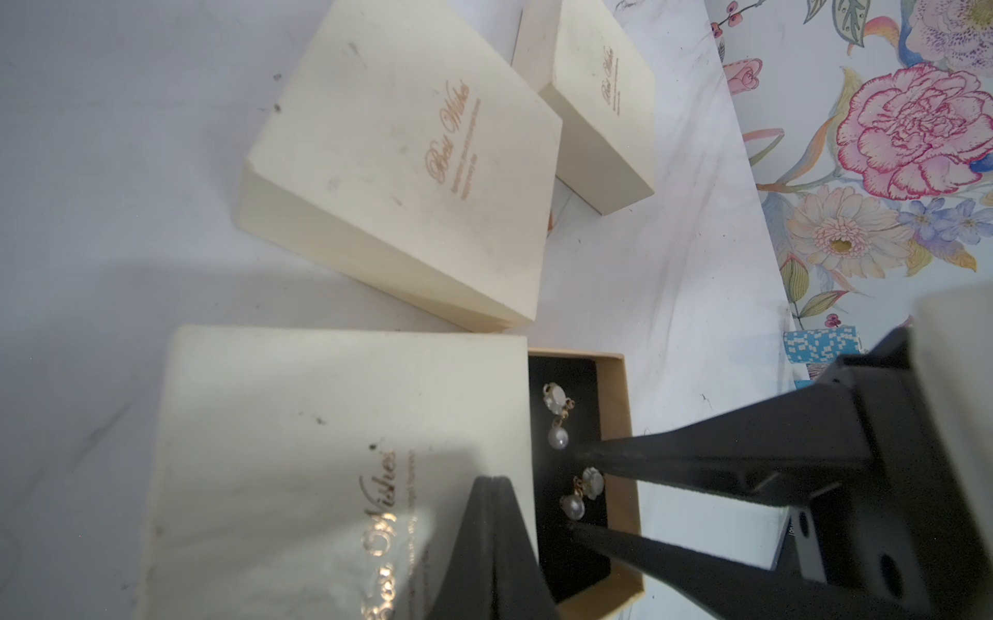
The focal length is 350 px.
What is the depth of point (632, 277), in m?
0.24
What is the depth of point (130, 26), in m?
0.09
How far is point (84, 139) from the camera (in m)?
0.09
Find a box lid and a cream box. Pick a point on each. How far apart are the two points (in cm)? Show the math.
Box lid: pixel (329, 437), depth ~ 7.3 cm
Cream box: pixel (398, 179), depth ~ 9.8 cm
Gap in the image plane ~ 6.0 cm
Depth gap = 9.8 - 7.3 = 2.5 cm
Total distance = sqrt(gap in the image plane**2 + depth gap**2) = sqrt(6.0**2 + 2.5**2) = 6.5 cm
